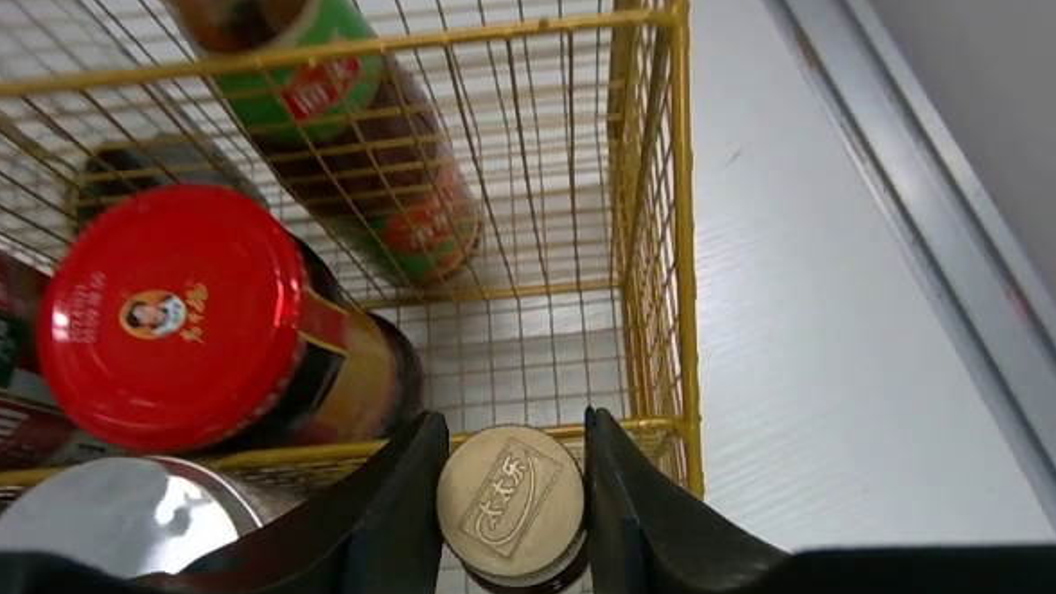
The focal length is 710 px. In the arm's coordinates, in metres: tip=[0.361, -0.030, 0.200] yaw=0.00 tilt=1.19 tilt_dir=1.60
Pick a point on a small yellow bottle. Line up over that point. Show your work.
Small yellow bottle: pixel (512, 508)
Where the gripper would land: (517, 425)
Offset right in the picture ≈ 0.002 m
Offset up in the picture ≈ -0.019 m
Picture right, in the arm's axes = (cos(yaw), sin(yaw)) = (cos(0.00), sin(0.00)) = (1.000, 0.000)
Picture up, in the arm's axes = (-sin(yaw), cos(yaw)) = (0.000, 1.000)
Move = offset right × picture right + offset up × picture up = 0.002 × (1.000, 0.000) + (-0.019) × (0.000, 1.000) = (0.002, -0.019) m
New position = tip + move = (0.361, -0.030) + (0.002, -0.019) = (0.363, -0.049) m
Length of the move = √(0.002² + (-0.019)²) = 0.019 m
Lined up already (within 0.02 m)? 0.019 < 0.02, so yes
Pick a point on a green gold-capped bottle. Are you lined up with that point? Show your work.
Green gold-capped bottle: pixel (324, 96)
Where the gripper would land: (517, 425)
Offset right in the picture ≈ -0.046 m
Offset up in the picture ≈ 0.078 m
Picture right, in the arm's axes = (cos(yaw), sin(yaw)) = (cos(0.00), sin(0.00)) = (1.000, 0.000)
Picture up, in the arm's axes = (-sin(yaw), cos(yaw)) = (0.000, 1.000)
Move = offset right × picture right + offset up × picture up = -0.046 × (1.000, 0.000) + 0.078 × (0.000, 1.000) = (-0.046, 0.078) m
New position = tip + move = (0.361, -0.030) + (-0.046, 0.078) = (0.315, 0.048) m
Length of the move = √((-0.046)² + 0.078²) = 0.091 m
Lined up (within 0.02 m)? 0.091 ≥ 0.02, so no
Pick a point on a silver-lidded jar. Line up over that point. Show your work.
Silver-lidded jar: pixel (108, 517)
Where the gripper would land: (517, 425)
Offset right in the picture ≈ -0.077 m
Offset up in the picture ≈ -0.019 m
Picture right, in the arm's axes = (cos(yaw), sin(yaw)) = (cos(0.00), sin(0.00)) = (1.000, 0.000)
Picture up, in the arm's axes = (-sin(yaw), cos(yaw)) = (0.000, 1.000)
Move = offset right × picture right + offset up × picture up = -0.077 × (1.000, 0.000) + (-0.019) × (0.000, 1.000) = (-0.077, -0.019) m
New position = tip + move = (0.361, -0.030) + (-0.077, -0.019) = (0.284, -0.049) m
Length of the move = √((-0.077)² + (-0.019)²) = 0.079 m
Lined up already (within 0.02 m)? 0.079 ≥ 0.02, so no
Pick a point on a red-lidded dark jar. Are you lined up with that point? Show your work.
Red-lidded dark jar: pixel (171, 314)
Where the gripper would land: (517, 425)
Offset right in the picture ≈ -0.083 m
Offset up in the picture ≈ 0.028 m
Picture right, in the arm's axes = (cos(yaw), sin(yaw)) = (cos(0.00), sin(0.00)) = (1.000, 0.000)
Picture up, in the arm's axes = (-sin(yaw), cos(yaw)) = (0.000, 1.000)
Move = offset right × picture right + offset up × picture up = -0.083 × (1.000, 0.000) + 0.028 × (0.000, 1.000) = (-0.083, 0.028) m
New position = tip + move = (0.361, -0.030) + (-0.083, 0.028) = (0.278, -0.002) m
Length of the move = √((-0.083)² + 0.028²) = 0.088 m
Lined up (within 0.02 m)? 0.088 ≥ 0.02, so no
